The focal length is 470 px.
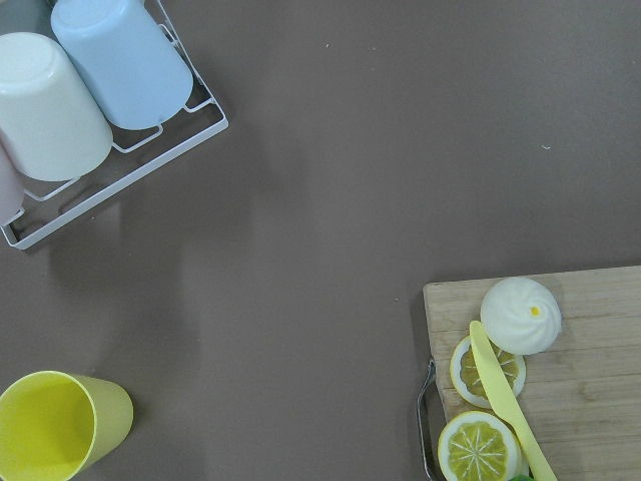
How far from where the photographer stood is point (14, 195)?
1.141ft

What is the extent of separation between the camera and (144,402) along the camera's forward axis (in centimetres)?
39.0

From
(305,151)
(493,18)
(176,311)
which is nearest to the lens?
(176,311)

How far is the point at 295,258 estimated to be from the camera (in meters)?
0.416

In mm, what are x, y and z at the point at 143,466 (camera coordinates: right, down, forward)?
(-144, 181, 377)

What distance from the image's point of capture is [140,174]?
439 millimetres

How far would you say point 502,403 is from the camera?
35.0 cm

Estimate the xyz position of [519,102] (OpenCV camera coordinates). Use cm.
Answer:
(19.0, -13.5, 44.6)

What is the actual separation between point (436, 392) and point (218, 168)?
0.278 metres

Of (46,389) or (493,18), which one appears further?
(493,18)

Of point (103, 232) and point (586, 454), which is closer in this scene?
point (586, 454)

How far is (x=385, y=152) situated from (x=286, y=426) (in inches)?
10.12

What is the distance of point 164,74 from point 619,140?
403 mm

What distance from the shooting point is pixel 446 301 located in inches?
15.16

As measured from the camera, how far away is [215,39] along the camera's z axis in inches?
18.85

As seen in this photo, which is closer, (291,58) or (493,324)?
(493,324)

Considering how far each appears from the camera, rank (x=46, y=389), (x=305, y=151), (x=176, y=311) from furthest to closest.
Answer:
(x=305, y=151)
(x=176, y=311)
(x=46, y=389)

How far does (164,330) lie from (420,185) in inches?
10.30

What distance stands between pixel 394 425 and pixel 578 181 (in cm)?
27.2

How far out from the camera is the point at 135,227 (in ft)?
1.412

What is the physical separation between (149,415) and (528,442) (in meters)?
0.299

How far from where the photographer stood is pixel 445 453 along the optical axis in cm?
34.0

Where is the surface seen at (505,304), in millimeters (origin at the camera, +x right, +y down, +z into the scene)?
(138, 46, 349)
